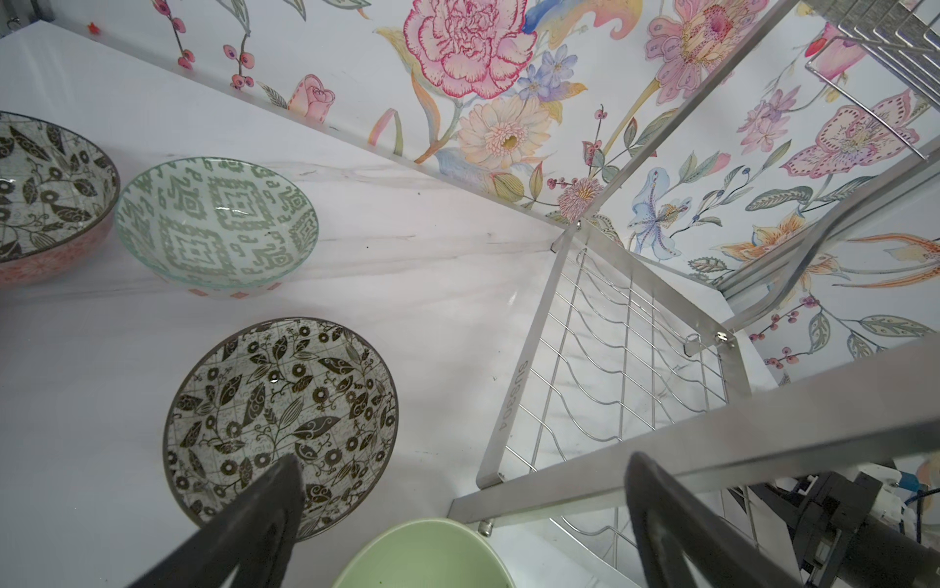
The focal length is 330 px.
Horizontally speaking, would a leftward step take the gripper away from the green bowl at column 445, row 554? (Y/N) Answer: N
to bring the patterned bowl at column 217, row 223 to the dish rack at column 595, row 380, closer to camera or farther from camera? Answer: farther
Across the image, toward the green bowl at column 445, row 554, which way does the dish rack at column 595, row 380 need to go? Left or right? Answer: left
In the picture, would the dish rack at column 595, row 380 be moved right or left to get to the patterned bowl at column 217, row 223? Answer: left
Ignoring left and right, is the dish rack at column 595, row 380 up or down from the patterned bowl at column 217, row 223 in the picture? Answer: down
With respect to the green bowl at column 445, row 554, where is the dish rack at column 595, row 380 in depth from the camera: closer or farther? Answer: farther
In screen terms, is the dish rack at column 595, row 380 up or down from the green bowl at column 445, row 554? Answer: up
